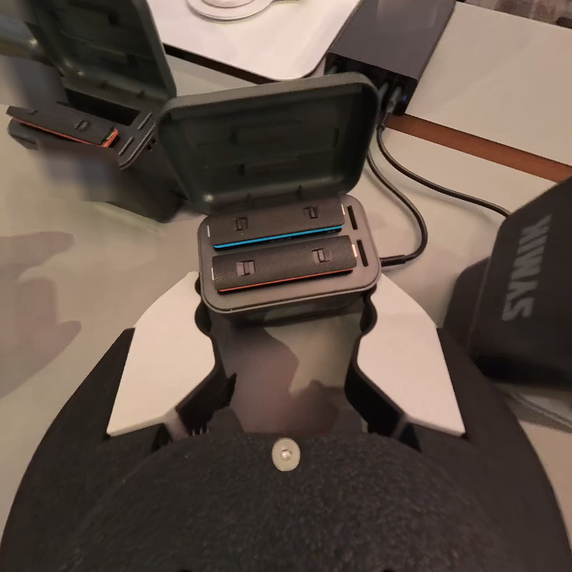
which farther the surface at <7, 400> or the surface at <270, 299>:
surface at <7, 400>
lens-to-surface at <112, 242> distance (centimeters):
16
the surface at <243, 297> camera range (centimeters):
10
